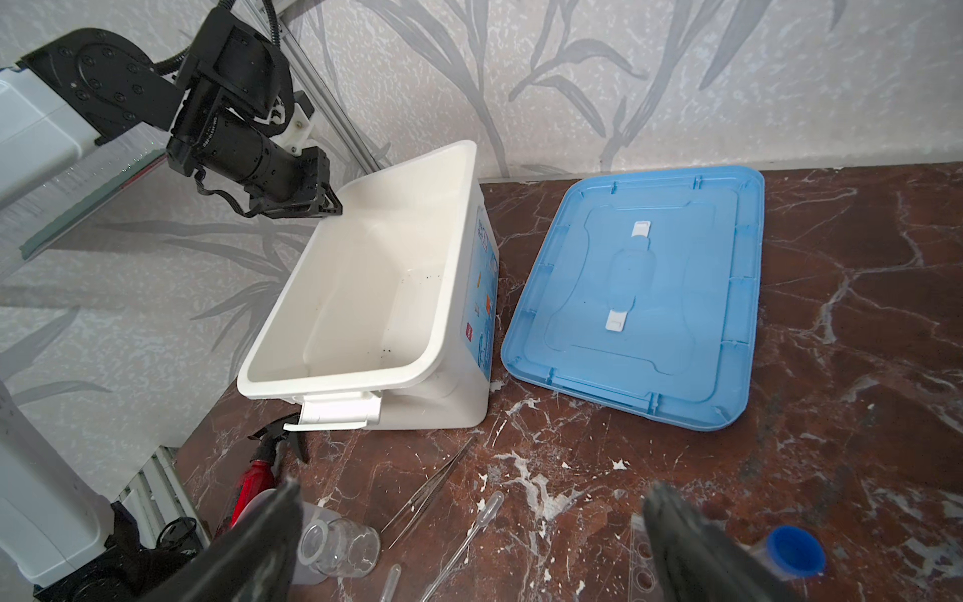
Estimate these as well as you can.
Input: Could you estimate how far the blue lid at (633,327) is from the fingertips of the gripper, in centimeters? Roughly is fine. Digits only.
Output: 35
Input: At what distance from the camera does the plastic pipette at (493,504) appear, in centimeters? Roughly is fine. Digits only.
Output: 34
Input: Given the wrist camera frame, should the end effector be moved up or down to point directly at the plastic pipette at (493,504)?
Output: down
Input: sideways move needed to align with the plastic pipette at (493,504), in centimeters? Roughly is fine. Digits only. Positive means right.
Output: 3
